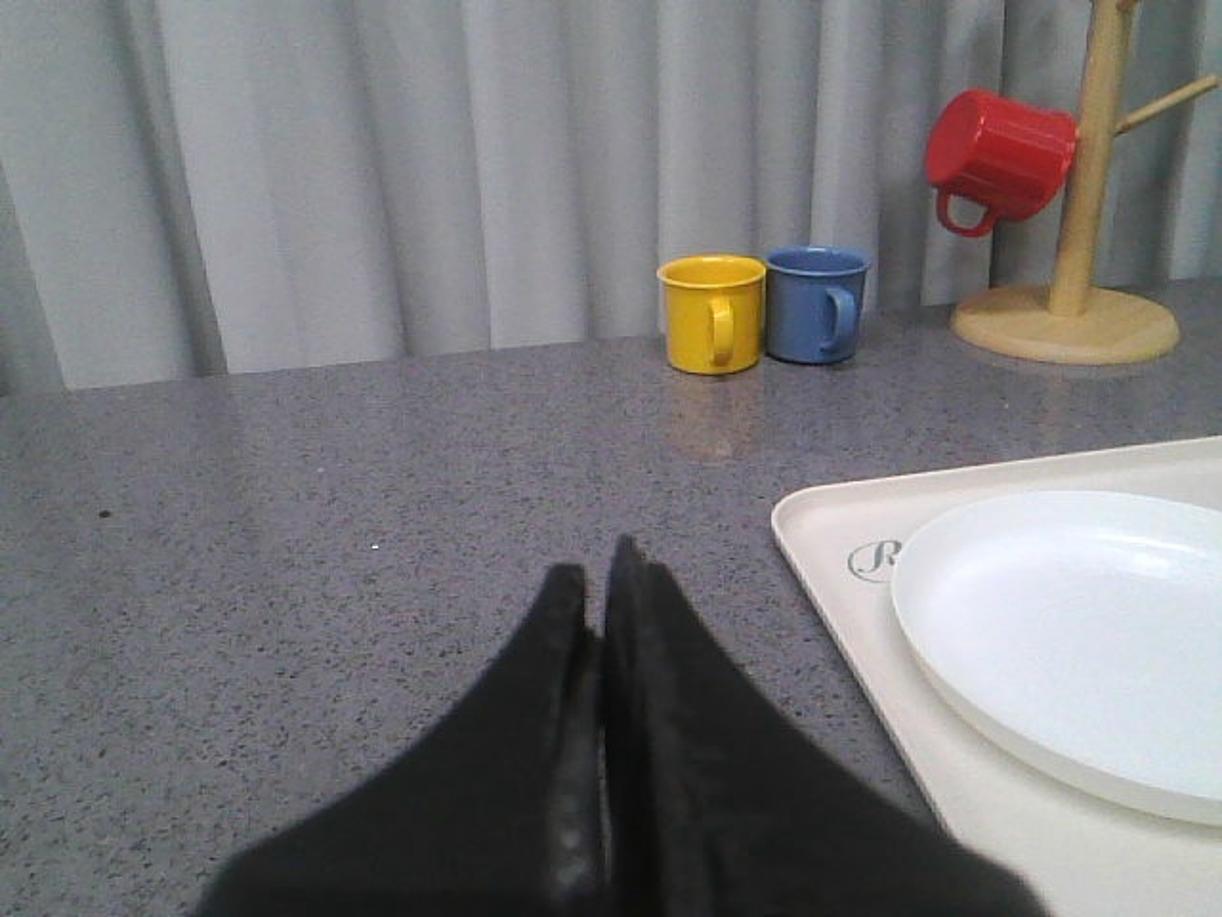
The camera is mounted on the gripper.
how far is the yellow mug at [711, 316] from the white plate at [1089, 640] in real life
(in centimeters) About 32.8 centimeters, straight-line.
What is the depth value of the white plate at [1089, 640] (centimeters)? Depth: 37.3 centimeters.
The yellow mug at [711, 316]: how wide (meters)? Somewhere near 0.066 meters.
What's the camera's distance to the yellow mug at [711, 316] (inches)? Depth: 25.0 inches.
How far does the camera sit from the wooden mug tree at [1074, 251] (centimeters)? Maybe 67.2 centimeters.
